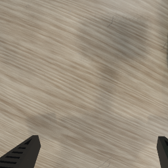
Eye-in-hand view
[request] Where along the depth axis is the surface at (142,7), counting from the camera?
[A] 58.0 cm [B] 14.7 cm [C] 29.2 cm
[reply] [B]
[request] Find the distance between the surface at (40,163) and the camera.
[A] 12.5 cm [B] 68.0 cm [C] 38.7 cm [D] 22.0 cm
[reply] [D]
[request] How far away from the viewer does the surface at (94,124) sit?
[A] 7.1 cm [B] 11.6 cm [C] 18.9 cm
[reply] [C]
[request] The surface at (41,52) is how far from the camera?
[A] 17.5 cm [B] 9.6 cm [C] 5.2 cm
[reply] [A]
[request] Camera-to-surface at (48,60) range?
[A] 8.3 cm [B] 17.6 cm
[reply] [B]
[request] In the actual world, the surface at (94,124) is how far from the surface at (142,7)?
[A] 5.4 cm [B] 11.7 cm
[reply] [B]
